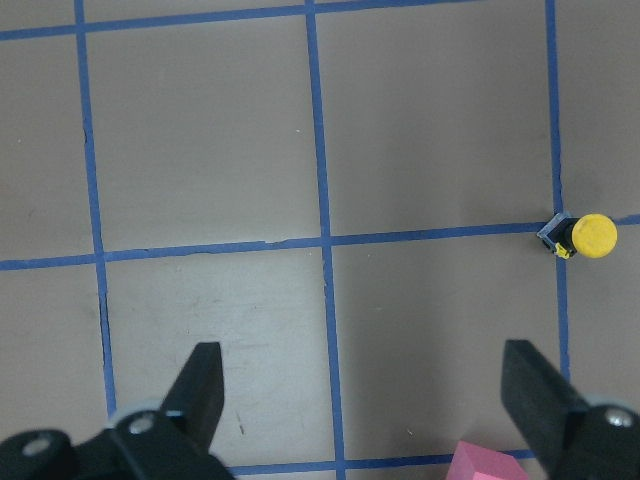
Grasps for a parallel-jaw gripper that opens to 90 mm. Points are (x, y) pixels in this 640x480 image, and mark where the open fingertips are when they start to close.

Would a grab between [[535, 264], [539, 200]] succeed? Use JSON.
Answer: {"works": false, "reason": "misses"}

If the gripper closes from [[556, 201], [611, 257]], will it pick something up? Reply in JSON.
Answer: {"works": true}

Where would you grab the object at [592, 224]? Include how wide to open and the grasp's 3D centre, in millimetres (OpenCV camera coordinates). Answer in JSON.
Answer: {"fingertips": [[575, 266], [581, 202]], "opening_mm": 59, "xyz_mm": [231, -3, 431]}

